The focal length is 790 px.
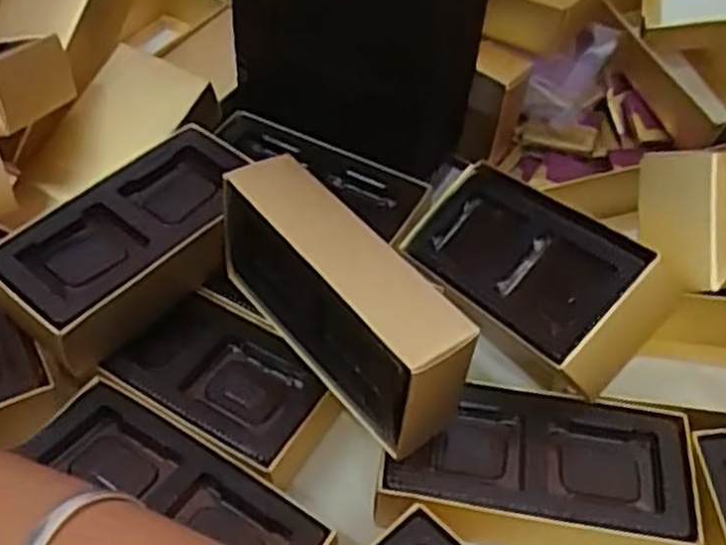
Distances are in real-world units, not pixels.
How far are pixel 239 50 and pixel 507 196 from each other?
16.8 centimetres

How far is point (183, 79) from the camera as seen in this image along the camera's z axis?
0.404 m

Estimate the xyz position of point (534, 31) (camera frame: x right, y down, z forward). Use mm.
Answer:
(89, -125, 421)

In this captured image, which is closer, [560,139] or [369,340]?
[369,340]

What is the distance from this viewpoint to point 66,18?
1.454 ft

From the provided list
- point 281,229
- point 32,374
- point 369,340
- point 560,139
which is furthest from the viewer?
point 560,139

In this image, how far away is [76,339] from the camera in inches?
11.59

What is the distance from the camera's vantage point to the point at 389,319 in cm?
26.6

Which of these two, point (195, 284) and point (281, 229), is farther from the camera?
point (195, 284)

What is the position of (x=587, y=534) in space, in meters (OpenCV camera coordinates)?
(0.080, 0.094, 0.282)

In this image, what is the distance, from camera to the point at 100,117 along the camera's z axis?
0.389m

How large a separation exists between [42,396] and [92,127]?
144mm

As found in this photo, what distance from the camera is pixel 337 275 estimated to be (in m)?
0.278

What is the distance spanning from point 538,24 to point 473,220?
0.399 ft

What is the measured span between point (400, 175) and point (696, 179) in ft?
0.462

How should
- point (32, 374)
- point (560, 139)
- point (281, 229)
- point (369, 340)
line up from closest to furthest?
point (369, 340), point (281, 229), point (32, 374), point (560, 139)

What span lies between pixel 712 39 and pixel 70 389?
360mm

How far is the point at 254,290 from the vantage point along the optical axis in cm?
33.4

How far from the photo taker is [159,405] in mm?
306

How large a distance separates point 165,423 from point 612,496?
6.72 inches

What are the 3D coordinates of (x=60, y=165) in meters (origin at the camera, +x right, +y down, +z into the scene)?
(-0.146, -0.051, 0.380)

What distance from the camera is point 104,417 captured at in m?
0.303

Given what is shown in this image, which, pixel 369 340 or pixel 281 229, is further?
pixel 281 229
